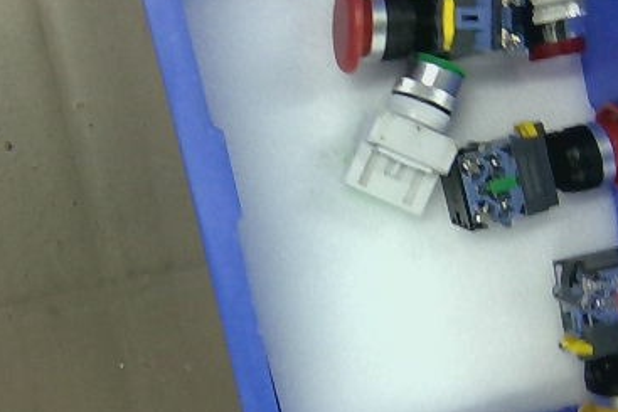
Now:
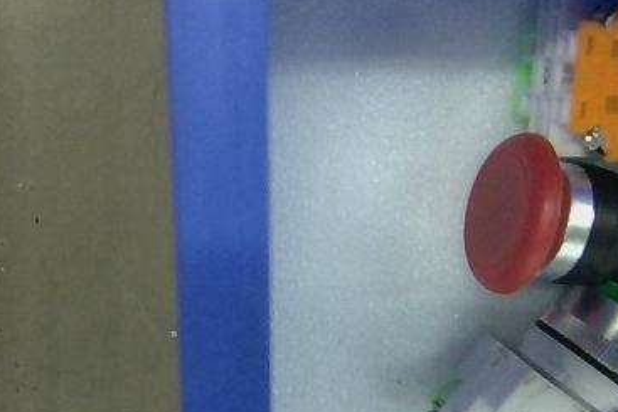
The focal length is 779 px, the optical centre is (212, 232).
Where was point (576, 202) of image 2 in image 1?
[375, 8]
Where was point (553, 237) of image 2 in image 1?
[369, 25]
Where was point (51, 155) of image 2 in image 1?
[90, 82]
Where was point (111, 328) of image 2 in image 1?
[150, 185]
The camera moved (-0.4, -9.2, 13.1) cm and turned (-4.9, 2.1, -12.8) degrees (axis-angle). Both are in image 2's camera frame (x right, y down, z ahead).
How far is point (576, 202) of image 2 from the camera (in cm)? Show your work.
Match in image 1: (375, 8)
Lens distortion: small
Corrected for the turn = (375, 8) rotated by (4.9, -2.1, 12.8) degrees = (403, -24)
Shift in y = -24 − 202 = -226 px
Pixels from centre = -24 − 232 = -256 px
Depth = (focal length × move down − pixels from centre × move ahead) / shift = (779 × (-9.2) − (-256) × 13.1) / (-226) = (-7166.8 − (-3353.6)) / (-226) = -3813.2 / (-226) = 16.9 cm
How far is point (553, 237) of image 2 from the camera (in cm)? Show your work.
Match in image 1: (369, 25)
Lens distortion: small
Corrected for the turn = (369, 25) rotated by (4.9, -2.1, 12.8) degrees = (393, -8)
Shift in y = -8 − 237 = -245 px
Pixels from centre = -8 − 232 = -240 px
Depth = (focal length × move down − pixels from centre × move ahead) / shift = (779 × (-9.2) − (-240) × 13.1) / (-245) = (-7166.8 − (-3144)) / (-245) = -4022.8 / (-245) = 16.4 cm
